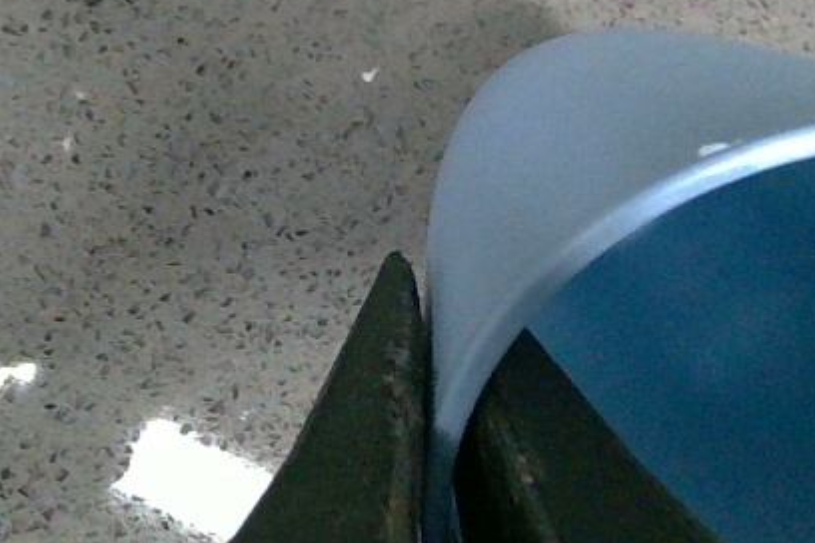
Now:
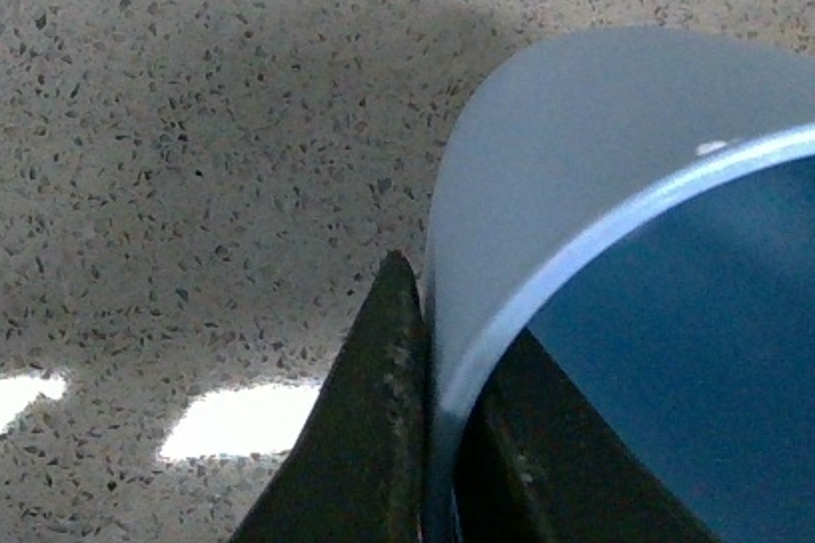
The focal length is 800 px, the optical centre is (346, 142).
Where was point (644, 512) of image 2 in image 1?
on the gripper
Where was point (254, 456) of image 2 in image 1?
out of view
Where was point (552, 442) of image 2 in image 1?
on the gripper
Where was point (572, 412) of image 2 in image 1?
on the gripper
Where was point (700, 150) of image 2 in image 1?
on the gripper
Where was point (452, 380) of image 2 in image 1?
on the gripper
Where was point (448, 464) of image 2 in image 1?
on the gripper
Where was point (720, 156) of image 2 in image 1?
on the gripper
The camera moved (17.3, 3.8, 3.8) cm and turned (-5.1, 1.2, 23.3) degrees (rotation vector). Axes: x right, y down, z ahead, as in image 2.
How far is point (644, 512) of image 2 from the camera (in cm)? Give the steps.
In image 1: it moves with the camera, so can't triangulate
Estimated depth ≈ 6.2 cm
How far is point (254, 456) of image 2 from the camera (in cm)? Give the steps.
In image 1: out of view, so can't triangulate
Estimated depth ≈ 18.5 cm
